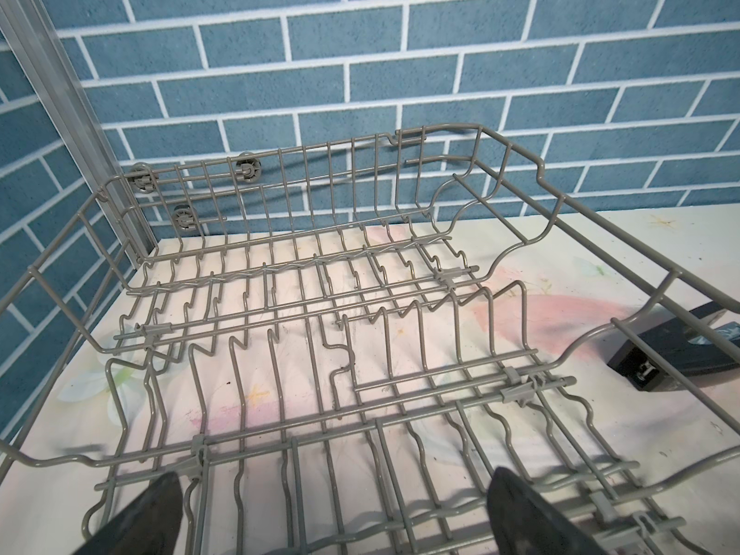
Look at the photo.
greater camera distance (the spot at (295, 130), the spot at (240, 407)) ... the spot at (295, 130)
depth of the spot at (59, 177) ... 32 centimeters
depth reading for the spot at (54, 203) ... 31 centimeters
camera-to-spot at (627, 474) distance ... 20 centimeters
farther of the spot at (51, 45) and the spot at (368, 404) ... the spot at (51, 45)
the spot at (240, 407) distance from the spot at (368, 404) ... 10 centimeters
